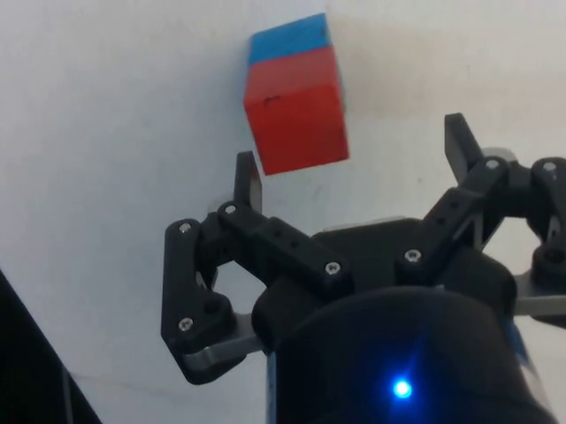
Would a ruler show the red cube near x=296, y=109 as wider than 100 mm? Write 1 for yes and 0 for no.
0
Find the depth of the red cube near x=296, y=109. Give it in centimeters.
It's 28.1 cm away.
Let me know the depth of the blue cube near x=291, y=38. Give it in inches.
It's about 13.0 in away.
